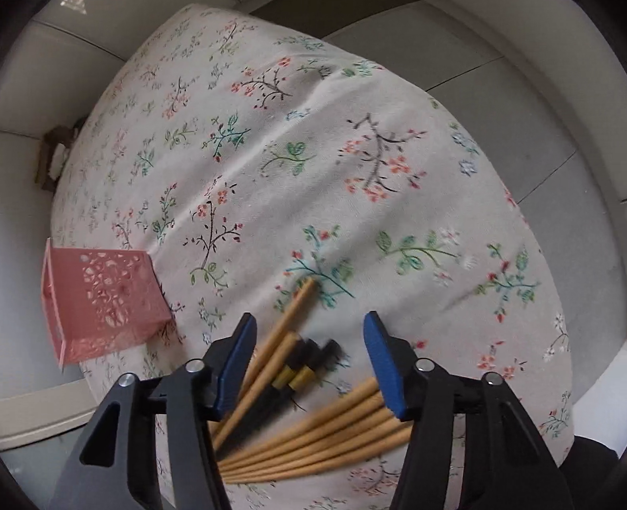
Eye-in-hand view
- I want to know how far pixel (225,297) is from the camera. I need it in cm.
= 15.3
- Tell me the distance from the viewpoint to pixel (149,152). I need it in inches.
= 7.4
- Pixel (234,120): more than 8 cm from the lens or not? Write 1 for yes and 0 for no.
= 1
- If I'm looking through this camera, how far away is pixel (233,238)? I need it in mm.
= 151
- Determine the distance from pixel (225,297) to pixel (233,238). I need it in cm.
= 3.9
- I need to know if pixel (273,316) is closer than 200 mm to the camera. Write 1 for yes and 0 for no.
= 1
